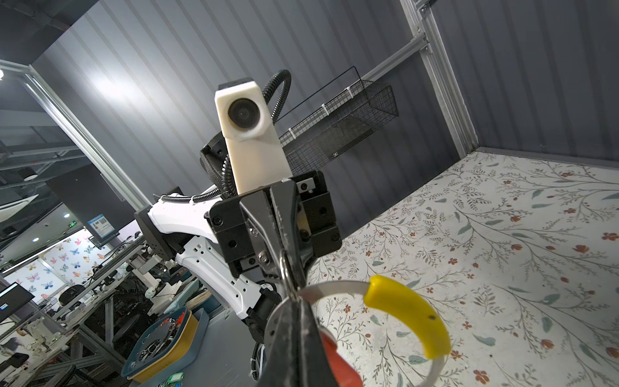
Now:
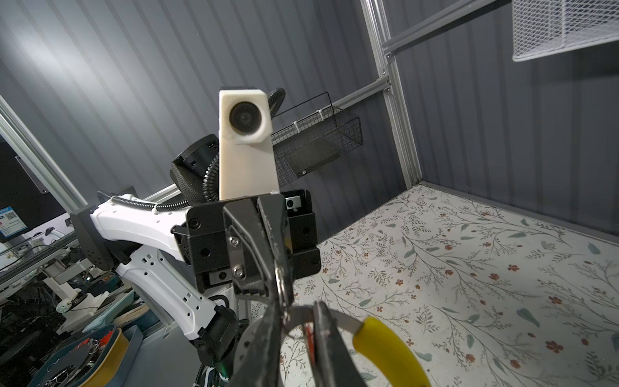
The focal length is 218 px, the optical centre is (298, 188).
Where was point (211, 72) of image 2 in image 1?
[236, 70]
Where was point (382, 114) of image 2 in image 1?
[421, 79]
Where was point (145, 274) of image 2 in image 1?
[197, 261]
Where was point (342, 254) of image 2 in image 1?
[386, 236]
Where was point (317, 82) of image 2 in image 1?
[342, 58]
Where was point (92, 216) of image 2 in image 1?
[149, 214]
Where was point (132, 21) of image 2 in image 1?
[166, 39]
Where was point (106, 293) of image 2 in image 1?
[180, 282]
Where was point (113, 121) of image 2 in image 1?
[163, 132]
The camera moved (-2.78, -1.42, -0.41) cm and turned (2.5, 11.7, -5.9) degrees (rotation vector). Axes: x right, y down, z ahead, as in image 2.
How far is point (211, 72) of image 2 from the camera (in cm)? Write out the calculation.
Match in image 1: (236, 70)
Lens distortion: small, but non-square pixels can throw off triangulation
Depth ≈ 62.3 cm
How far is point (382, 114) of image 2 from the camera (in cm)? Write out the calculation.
Match in image 1: (421, 79)
Lens distortion: small
Corrected for the turn = (421, 79) rotated by (-2.5, -11.7, 5.9) degrees = (375, 109)
Parallax in x = 375 − 382 = -7 px, too small to triangulate
Depth ≈ 79.8 cm
